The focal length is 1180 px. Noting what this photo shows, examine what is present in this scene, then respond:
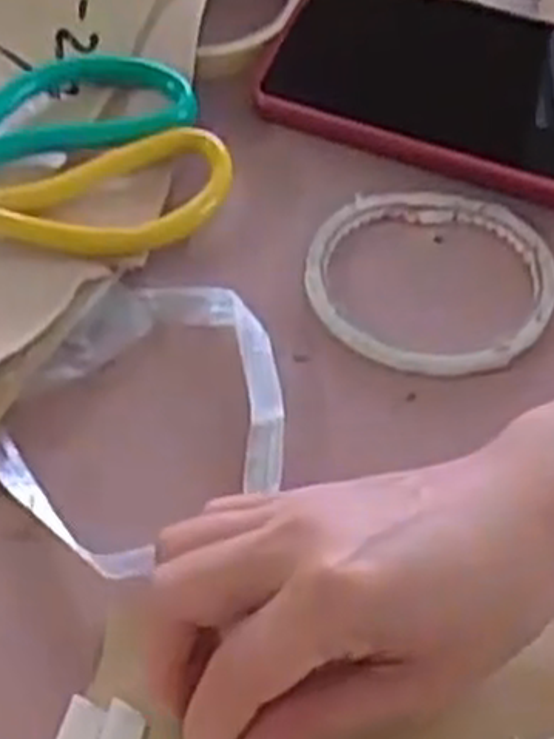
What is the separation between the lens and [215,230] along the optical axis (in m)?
0.48

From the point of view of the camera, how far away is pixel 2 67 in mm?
531

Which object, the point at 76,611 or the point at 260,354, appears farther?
the point at 260,354

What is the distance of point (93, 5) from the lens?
1.738 feet

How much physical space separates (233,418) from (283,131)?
14.8 centimetres

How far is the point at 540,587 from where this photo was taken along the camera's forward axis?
334mm

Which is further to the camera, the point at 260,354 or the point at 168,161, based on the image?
the point at 168,161

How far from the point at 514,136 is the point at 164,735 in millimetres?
883

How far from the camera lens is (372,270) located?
470mm

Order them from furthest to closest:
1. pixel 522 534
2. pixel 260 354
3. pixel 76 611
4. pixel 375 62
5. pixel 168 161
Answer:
pixel 375 62
pixel 168 161
pixel 260 354
pixel 76 611
pixel 522 534

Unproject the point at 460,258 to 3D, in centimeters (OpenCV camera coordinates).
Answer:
(7.1, -4.2, 47.5)

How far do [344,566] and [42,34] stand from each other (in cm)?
32.5

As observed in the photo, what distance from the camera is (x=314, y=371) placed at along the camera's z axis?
439 mm

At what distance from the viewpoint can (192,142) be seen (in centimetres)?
48.8

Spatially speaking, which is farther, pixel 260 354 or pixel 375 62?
pixel 375 62

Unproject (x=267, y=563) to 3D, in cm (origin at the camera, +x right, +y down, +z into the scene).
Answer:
(-0.3, 5.5, 32.8)

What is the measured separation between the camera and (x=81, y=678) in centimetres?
36.8

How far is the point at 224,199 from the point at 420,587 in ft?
0.71

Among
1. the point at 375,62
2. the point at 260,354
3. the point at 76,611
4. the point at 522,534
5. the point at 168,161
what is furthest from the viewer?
the point at 375,62

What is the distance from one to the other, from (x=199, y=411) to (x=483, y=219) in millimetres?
143

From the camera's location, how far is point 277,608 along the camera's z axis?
1.055 ft

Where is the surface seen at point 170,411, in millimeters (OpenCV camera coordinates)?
(-39, 15, 428)

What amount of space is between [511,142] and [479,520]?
867 millimetres
